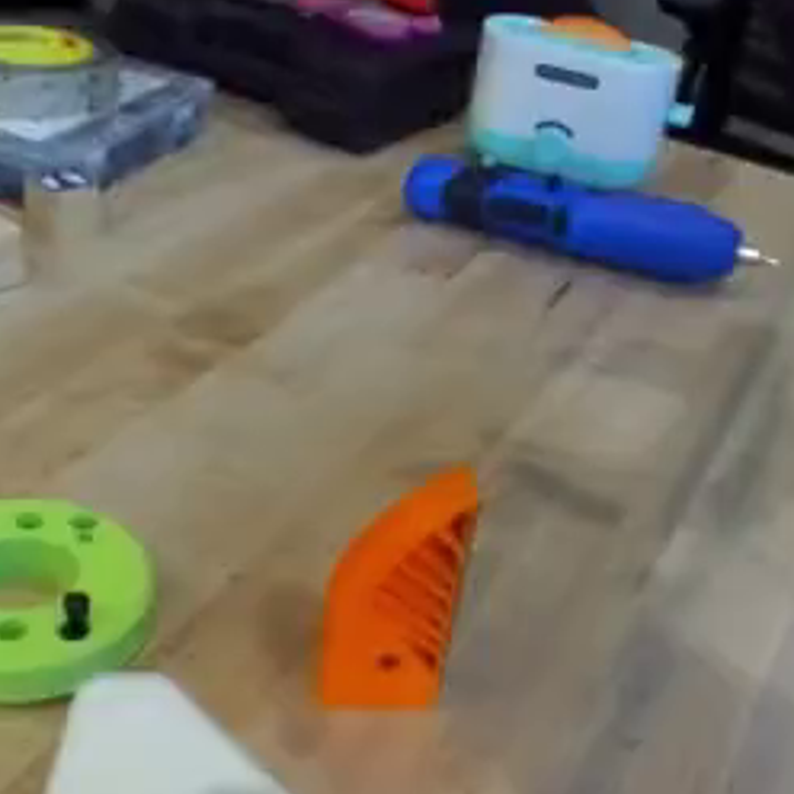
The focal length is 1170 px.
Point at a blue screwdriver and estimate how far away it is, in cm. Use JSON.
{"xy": [577, 222], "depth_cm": 68.8}
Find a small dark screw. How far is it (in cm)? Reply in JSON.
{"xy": [72, 616], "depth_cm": 37.1}
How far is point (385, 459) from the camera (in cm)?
51.3
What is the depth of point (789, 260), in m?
0.762
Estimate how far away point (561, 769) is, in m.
0.382
